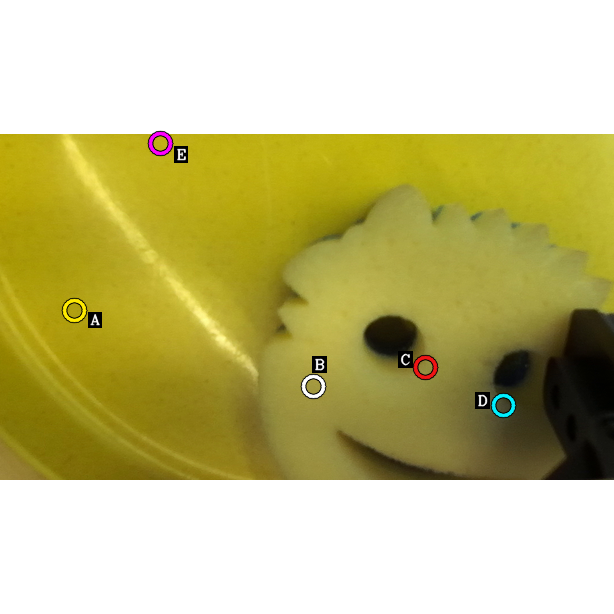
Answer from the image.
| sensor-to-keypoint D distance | 157 millimeters |
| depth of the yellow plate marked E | 191 millimeters |
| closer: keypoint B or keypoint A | keypoint B |
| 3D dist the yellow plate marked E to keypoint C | 104 millimeters |
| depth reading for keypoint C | 160 millimeters |
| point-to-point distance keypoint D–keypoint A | 135 millimeters |
